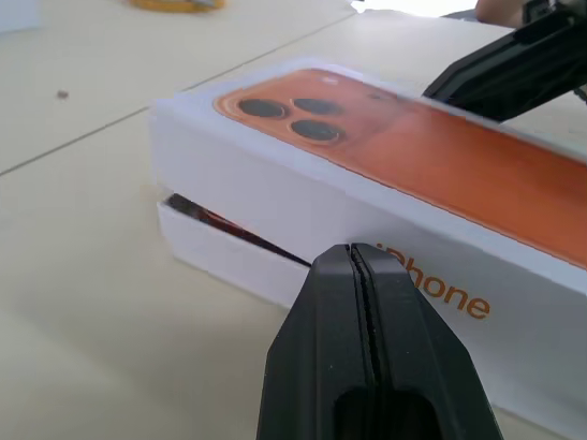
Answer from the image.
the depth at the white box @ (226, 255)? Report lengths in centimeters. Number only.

13.4

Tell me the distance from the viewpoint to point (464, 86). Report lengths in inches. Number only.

6.5

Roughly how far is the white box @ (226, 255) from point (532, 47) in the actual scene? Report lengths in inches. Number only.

5.3

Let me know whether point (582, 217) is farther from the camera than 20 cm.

no

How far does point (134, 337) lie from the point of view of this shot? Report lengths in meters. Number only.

0.121

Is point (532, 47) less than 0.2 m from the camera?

yes

